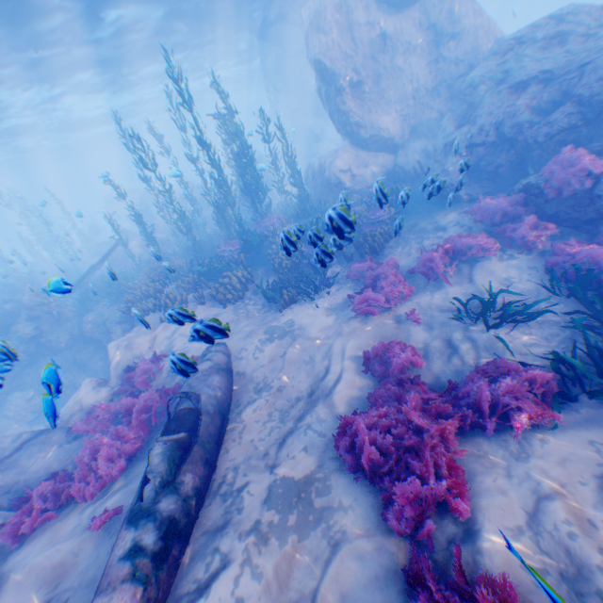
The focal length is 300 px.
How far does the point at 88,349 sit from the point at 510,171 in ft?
66.8

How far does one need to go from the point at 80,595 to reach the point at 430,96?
20380 millimetres

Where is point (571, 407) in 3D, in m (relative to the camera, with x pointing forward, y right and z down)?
(4.70, 4.20, 1.65)

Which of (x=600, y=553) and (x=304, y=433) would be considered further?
(x=304, y=433)

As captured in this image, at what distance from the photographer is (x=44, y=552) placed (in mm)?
4879

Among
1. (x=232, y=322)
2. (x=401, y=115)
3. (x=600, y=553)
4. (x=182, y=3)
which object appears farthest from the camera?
(x=182, y=3)

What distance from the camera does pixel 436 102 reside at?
1512 cm

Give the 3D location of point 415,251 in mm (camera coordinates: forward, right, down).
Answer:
(9883, 3752, -1652)

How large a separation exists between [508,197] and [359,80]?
10139mm

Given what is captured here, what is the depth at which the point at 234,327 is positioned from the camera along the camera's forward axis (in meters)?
10.2

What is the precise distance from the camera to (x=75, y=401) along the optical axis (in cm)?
902

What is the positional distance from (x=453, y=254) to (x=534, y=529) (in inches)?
269

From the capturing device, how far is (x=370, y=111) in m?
15.2

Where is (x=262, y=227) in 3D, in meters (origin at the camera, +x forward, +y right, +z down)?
(14.20, -1.84, -3.48)

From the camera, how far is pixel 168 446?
485cm

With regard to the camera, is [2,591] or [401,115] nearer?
[2,591]

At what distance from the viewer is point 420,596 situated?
9.03ft

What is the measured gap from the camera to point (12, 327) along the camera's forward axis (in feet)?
47.8

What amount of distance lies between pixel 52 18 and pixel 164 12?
19.4 feet

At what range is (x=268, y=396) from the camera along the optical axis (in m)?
7.00

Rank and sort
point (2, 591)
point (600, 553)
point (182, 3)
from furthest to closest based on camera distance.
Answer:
point (182, 3) > point (2, 591) > point (600, 553)

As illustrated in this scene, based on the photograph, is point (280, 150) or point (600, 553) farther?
point (280, 150)

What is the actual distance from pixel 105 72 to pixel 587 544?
32.9m
